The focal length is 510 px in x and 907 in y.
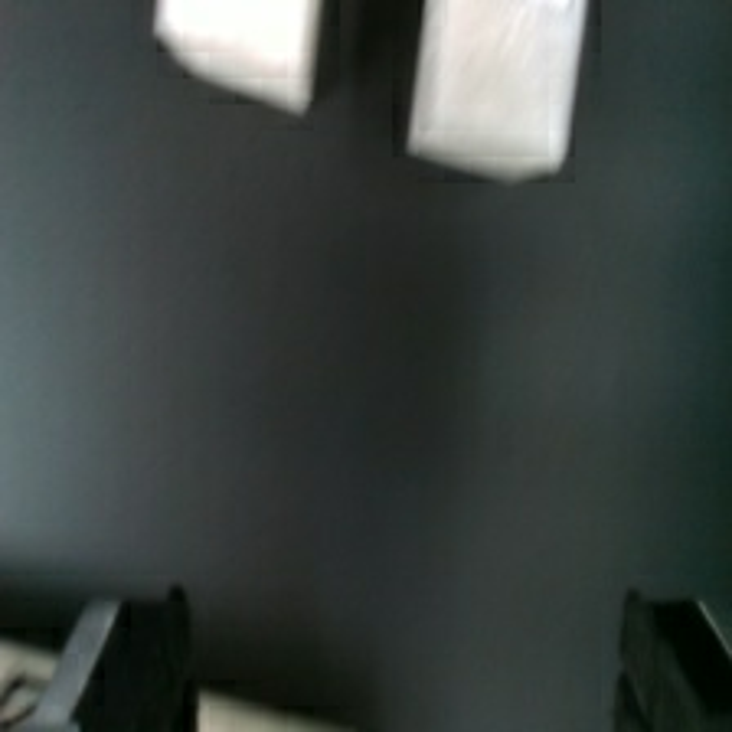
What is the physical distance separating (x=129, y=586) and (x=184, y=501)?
20 millimetres

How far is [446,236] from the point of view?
144 mm

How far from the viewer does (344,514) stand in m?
0.147

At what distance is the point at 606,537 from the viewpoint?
155 mm

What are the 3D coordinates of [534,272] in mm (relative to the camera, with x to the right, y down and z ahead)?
(46, -14, 147)

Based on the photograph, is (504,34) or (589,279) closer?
(504,34)

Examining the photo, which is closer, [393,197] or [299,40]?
[299,40]

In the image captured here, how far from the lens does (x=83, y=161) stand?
0.443 ft

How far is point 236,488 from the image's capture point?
14.3 cm

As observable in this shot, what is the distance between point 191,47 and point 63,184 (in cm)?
4.9

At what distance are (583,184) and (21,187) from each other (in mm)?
151

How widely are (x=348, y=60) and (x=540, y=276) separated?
0.064 meters

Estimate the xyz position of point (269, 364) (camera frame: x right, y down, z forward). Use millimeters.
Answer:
(-28, 1, 142)

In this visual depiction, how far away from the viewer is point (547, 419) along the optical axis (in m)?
0.151

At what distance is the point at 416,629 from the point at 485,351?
5.0 centimetres

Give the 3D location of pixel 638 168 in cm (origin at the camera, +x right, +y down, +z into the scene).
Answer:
(7.6, -3.1, 14.7)

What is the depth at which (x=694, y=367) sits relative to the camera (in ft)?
0.504

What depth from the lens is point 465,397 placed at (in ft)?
0.485

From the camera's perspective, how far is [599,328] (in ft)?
0.492

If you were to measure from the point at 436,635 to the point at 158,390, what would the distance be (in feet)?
0.288

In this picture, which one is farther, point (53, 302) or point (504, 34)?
point (53, 302)
